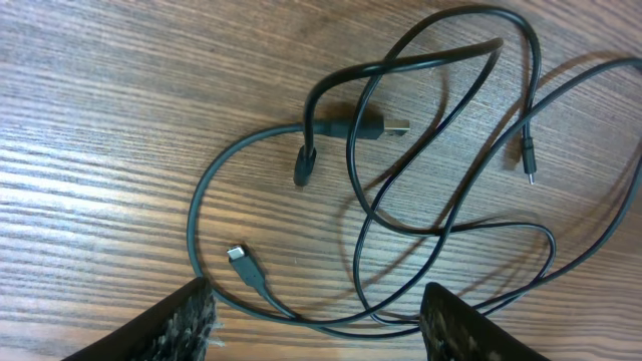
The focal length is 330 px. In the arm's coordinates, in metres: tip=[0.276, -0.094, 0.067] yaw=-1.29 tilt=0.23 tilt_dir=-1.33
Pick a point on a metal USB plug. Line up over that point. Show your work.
Metal USB plug: at (393, 127)
Going straight down, the gripper lands at: (283, 177)
Error right in the image ≈ 0.057 m
Error up in the image ≈ 0.024 m
Image right, in the arm's axes = (cos(yaw), sin(yaw)) = (cos(-1.29), sin(-1.29)) = (0.277, -0.961)
Image up, in the arm's axes = (-sin(yaw), cos(yaw)) = (0.961, 0.277)
Move = error right * image right + error up * image up = 0.057 * (0.277, -0.961) + 0.024 * (0.961, 0.277) = (0.039, -0.048) m
New position = tip + move = (0.276, -0.094) + (0.039, -0.048) = (0.315, -0.142) m
Distance to move = sqrt(0.039^2 + (-0.048)^2) = 0.062 m
Lined up before moving (within 0.02 m)? 0.062 >= 0.02, so no
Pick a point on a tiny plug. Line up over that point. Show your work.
Tiny plug: at (527, 160)
Going straight down, the gripper lands at: (283, 177)
Error right in the image ≈ 0.144 m
Error up in the image ≈ 0.000 m
Image right, in the arm's axes = (cos(yaw), sin(yaw)) = (cos(-1.29), sin(-1.29)) = (0.277, -0.961)
Image up, in the arm's axes = (-sin(yaw), cos(yaw)) = (0.961, 0.277)
Move = error right * image right + error up * image up = 0.144 * (0.277, -0.961) + 0.000 * (0.961, 0.277) = (0.040, -0.138) m
New position = tip + move = (0.276, -0.094) + (0.040, -0.138) = (0.316, -0.232) m
Distance to move = sqrt(0.040^2 + (-0.138)^2) = 0.144 m
Lined up before moving (within 0.02 m)? 0.144 >= 0.02, so no
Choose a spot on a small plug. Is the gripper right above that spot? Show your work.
Small plug: at (241, 259)
Going straight down, the gripper lands at: (283, 177)
Error right in the image ≈ -0.025 m
Error up in the image ≈ -0.046 m
Image right, in the arm's axes = (cos(yaw), sin(yaw)) = (cos(-1.29), sin(-1.29)) = (0.277, -0.961)
Image up, in the arm's axes = (-sin(yaw), cos(yaw)) = (0.961, 0.277)
Move = error right * image right + error up * image up = -0.025 * (0.277, -0.961) + (-0.046) * (0.961, 0.277) = (-0.051, 0.011) m
New position = tip + move = (0.276, -0.094) + (-0.051, 0.011) = (0.225, -0.083) m
Distance to move = sqrt((-0.051)^2 + 0.011^2) = 0.052 m
Lined up (within 0.02 m)? 0.052 >= 0.02, so no
